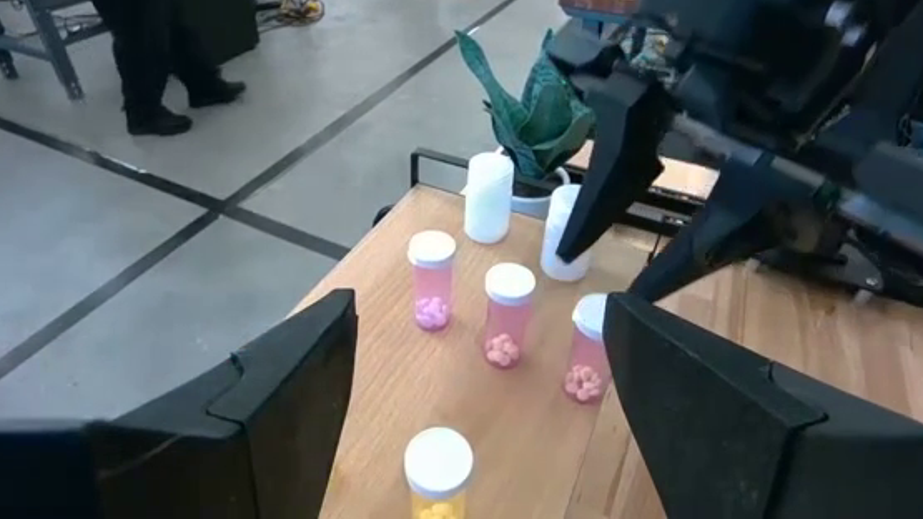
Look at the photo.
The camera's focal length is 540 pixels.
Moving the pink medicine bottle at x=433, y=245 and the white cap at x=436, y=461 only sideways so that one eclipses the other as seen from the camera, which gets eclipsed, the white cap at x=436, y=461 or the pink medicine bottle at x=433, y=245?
the pink medicine bottle
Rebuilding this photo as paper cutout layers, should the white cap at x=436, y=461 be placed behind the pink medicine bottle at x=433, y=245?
no
